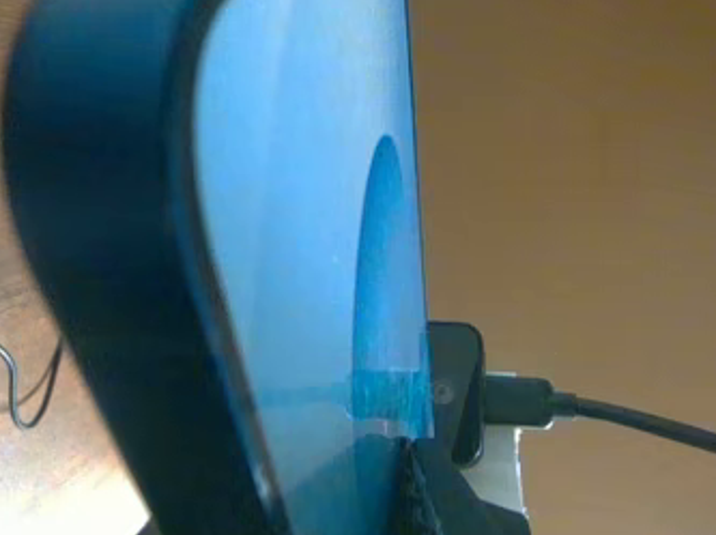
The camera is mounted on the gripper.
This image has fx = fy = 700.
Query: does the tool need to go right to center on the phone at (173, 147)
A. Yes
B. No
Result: B
